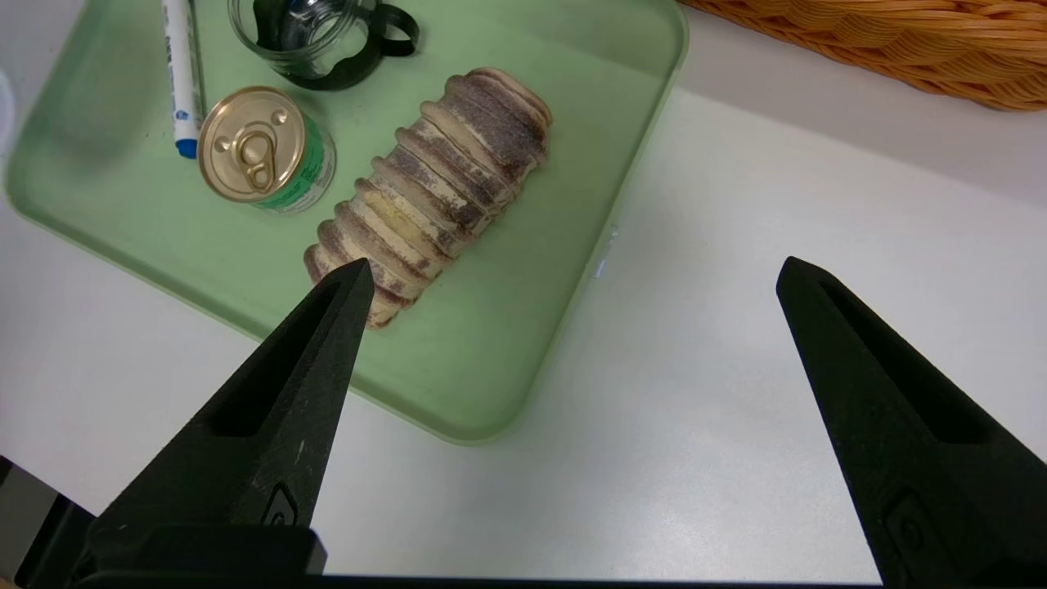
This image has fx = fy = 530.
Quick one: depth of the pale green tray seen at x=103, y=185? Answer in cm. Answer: I'd say 34.4 cm.
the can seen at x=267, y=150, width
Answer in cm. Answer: Somewhere near 7.4 cm.
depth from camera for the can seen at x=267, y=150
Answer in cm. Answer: Roughly 28.9 cm.
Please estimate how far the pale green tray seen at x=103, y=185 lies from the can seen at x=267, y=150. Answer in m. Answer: ~0.146 m
